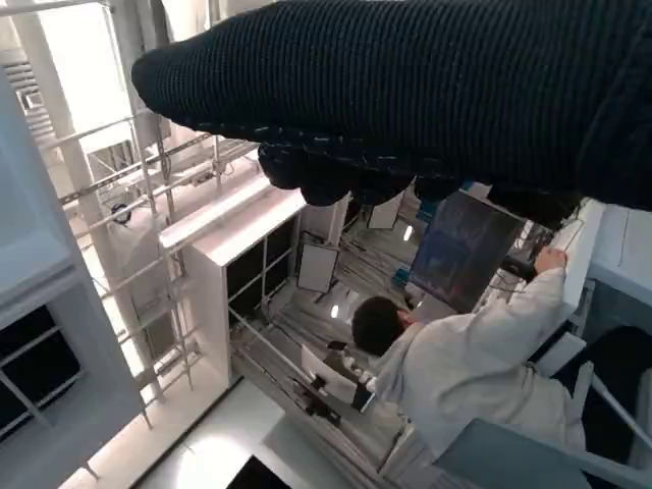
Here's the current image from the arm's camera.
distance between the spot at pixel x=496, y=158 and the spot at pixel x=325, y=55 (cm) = 3.1
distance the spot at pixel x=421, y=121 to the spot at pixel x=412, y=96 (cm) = 0.4
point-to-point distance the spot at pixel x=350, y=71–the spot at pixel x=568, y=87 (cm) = 3.1
